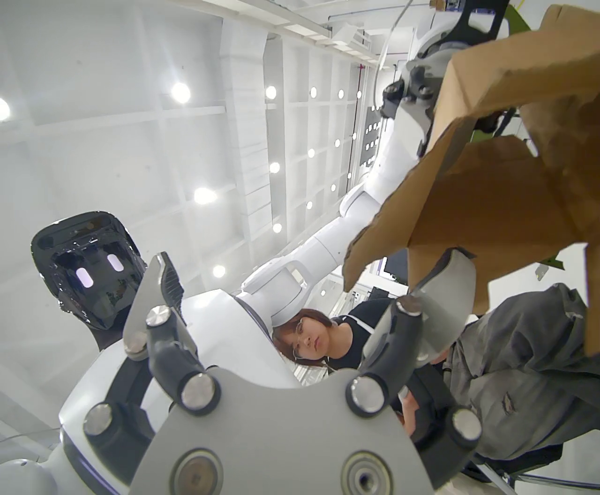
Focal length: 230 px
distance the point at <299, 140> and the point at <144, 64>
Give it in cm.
Roughly 326.8 cm in a straight line.
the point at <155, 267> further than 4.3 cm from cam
Yes
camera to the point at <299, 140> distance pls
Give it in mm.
5386 mm from the camera.
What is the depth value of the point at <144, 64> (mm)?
It's 3286 mm away.
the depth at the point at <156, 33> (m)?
3.224 m, roughly.
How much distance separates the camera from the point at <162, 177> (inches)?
The point at <162, 177> sits about 158.4 in away.
